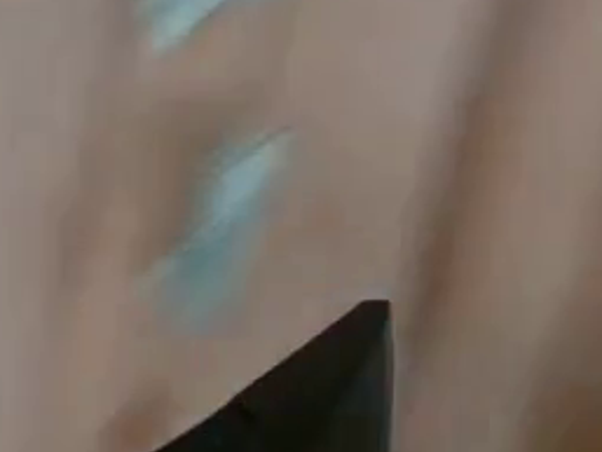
Roughly how far is the surface at x=226, y=132 from the surface at x=153, y=366 in the actual scene? Answer: 2.8 inches
The surface at x=3, y=83 — depth? Answer: 9.4 inches
From this vantage point, how far off is the surface at x=153, y=366? Answer: 9.4 inches
what's the real distance the surface at x=43, y=66 to the surface at x=516, y=90 Answer: 5.3 inches
Estimate how far the surface at x=439, y=249 lies from the surface at x=228, y=108 in the physical scene. Answer: 2.9 inches
What's the camera's distance to the surface at x=439, y=249? Answer: 8.6 inches
Estimate depth: the surface at x=228, y=108. Answer: 8.9 inches
Estimate the distance from the camera to the surface at x=43, y=66. Answer: 9.3 inches
